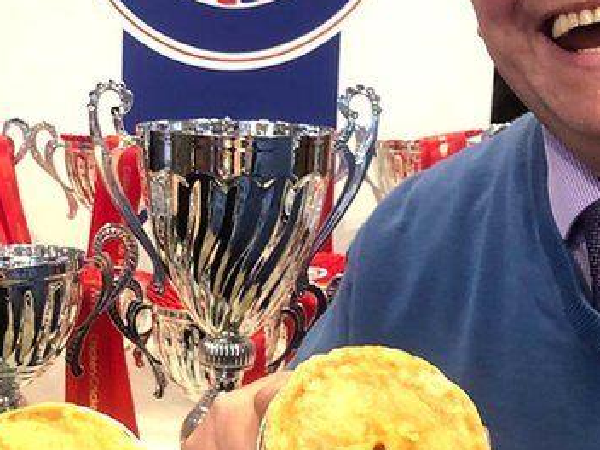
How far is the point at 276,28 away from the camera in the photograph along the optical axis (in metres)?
2.74

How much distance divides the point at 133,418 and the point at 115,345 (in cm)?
14

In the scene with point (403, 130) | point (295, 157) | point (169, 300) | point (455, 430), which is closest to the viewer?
point (455, 430)

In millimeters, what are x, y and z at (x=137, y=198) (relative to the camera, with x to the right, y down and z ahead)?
(-313, -51, 2125)

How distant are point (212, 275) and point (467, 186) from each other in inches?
13.9

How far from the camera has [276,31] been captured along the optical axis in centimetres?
274

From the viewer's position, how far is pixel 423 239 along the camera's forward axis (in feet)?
4.60

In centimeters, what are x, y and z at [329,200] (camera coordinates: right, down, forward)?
(4, -4, 178)

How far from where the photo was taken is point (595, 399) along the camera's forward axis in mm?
1179

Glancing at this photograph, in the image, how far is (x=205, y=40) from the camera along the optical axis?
272 centimetres

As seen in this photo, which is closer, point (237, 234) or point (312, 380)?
point (312, 380)

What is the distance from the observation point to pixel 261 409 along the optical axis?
99cm

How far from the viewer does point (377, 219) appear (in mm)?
1480

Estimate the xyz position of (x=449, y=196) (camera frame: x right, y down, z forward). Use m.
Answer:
(0.18, -0.03, 1.42)

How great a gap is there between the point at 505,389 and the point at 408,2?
170 centimetres

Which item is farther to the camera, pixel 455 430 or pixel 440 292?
pixel 440 292

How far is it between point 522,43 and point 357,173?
0.55 metres

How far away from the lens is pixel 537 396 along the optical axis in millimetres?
1217

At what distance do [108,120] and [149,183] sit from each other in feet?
4.20

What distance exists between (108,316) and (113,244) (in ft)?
0.91

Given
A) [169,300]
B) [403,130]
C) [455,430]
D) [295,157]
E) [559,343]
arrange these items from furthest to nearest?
[403,130]
[169,300]
[295,157]
[559,343]
[455,430]

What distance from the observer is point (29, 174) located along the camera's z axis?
9.02ft

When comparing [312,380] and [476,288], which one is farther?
[476,288]
